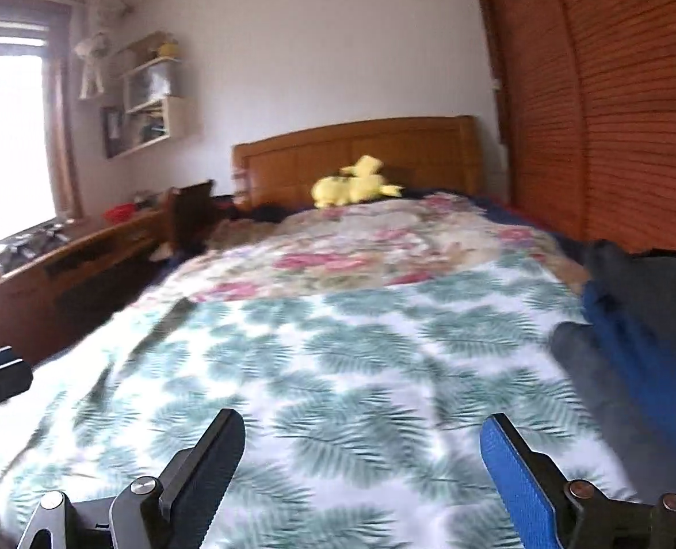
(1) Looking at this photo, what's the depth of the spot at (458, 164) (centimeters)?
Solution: About 187.4 centimeters
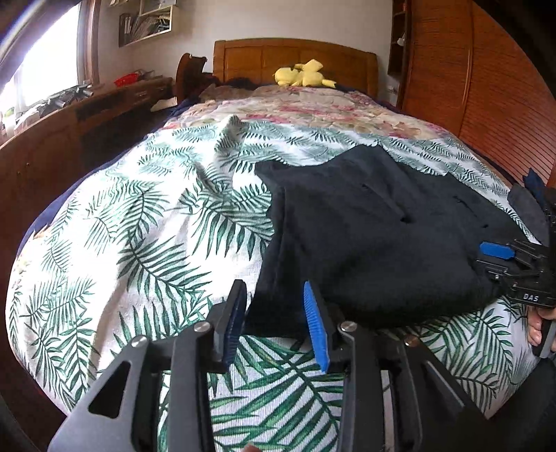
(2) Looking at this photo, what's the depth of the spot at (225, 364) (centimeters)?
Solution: About 6.2 centimeters
